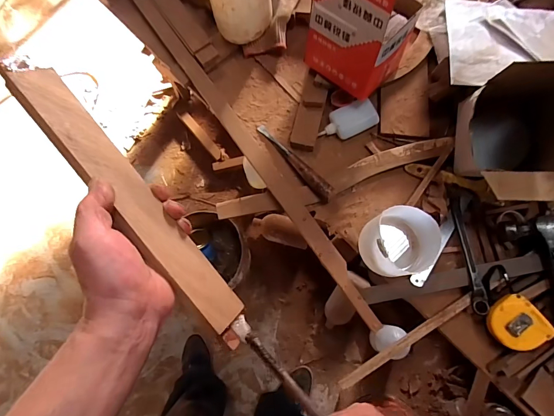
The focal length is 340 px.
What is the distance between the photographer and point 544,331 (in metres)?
0.447

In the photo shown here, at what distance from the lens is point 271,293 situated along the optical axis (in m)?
1.209

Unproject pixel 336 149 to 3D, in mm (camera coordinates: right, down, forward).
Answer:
(99, -97, 564)

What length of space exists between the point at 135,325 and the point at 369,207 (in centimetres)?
39.3

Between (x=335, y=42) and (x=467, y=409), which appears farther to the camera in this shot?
(x=467, y=409)

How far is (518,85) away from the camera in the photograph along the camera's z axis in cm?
46.5

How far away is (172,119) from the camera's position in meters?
1.332

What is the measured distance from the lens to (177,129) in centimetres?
132.4

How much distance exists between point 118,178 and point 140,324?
0.412 feet

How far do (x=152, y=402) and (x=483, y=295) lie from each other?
111.2cm

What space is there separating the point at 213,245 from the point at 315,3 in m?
0.880

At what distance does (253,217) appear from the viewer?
119.8 centimetres

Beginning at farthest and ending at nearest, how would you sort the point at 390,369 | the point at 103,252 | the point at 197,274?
1. the point at 390,369
2. the point at 197,274
3. the point at 103,252

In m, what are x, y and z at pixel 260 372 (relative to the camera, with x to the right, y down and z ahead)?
(-0.055, 0.548, 1.134)

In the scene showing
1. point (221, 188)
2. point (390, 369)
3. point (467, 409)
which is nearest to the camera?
point (467, 409)

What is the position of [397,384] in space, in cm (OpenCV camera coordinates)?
(40.0, 58.3, 111.7)

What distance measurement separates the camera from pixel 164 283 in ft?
0.956

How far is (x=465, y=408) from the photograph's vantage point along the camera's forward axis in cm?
97.4

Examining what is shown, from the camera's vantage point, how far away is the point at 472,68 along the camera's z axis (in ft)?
1.597

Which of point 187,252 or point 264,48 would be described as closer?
point 187,252

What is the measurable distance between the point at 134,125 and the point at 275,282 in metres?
0.820

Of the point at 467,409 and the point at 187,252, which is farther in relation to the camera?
the point at 467,409

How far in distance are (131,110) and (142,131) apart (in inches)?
4.29
